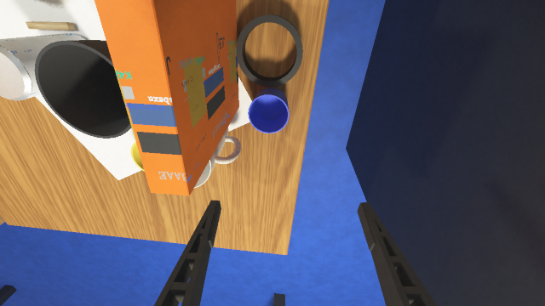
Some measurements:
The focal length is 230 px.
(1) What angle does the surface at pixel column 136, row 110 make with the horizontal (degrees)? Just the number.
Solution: 0
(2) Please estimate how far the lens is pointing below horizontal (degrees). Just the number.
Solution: 59
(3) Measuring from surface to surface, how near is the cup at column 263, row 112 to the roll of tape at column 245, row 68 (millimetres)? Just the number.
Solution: 6
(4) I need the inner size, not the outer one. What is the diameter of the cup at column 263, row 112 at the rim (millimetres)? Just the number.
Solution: 57
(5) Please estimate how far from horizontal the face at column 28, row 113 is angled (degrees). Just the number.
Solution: 0
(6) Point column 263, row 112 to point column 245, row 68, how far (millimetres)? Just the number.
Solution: 79
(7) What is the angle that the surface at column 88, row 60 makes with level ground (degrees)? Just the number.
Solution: 84
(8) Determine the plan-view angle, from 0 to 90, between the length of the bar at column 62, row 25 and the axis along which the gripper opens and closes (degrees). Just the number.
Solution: 0
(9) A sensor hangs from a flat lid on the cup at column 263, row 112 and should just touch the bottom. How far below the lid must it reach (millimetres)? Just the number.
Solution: 42
